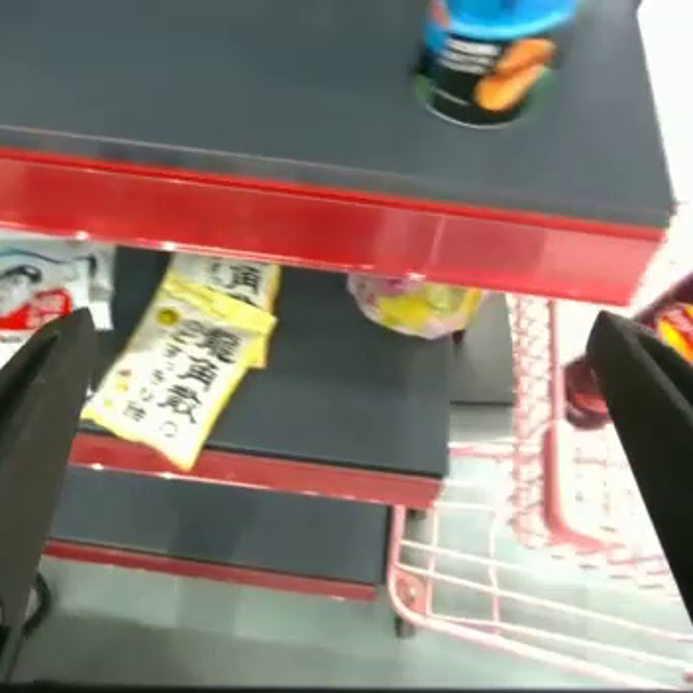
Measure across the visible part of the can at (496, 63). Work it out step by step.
Real span ≈ 6.0 cm
Edges: (417, 63), (554, 63)
Span in pixels = 554 − 417 = 137 px
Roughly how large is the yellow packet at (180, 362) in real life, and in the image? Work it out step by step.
Real span ≈ 18.4 cm
Edges: (136, 440), (220, 294)
Span in pixels = √((220 − 136)² + (440 − 294)²) = 168 px
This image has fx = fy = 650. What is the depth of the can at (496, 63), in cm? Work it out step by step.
Depth = focal length × real span ÷ span in pixels = 650 × 6.0 ÷ 137 = 28.5 cm
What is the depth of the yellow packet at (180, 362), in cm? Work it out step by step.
Depth = focal length × real span ÷ span in pixels = 650 × 18.4 ÷ 168 = 71.2 cm
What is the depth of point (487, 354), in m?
1.262
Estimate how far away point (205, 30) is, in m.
0.328
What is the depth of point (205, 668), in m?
1.027
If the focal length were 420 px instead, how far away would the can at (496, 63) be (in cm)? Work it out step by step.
Depth = focal length × real span ÷ span in pixels = 420 × 6.0 ÷ 137 = 18.4 cm
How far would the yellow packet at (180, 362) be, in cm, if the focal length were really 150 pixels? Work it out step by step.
Depth = focal length × real span ÷ span in pixels = 150 × 18.4 ÷ 168 = 16.4 cm
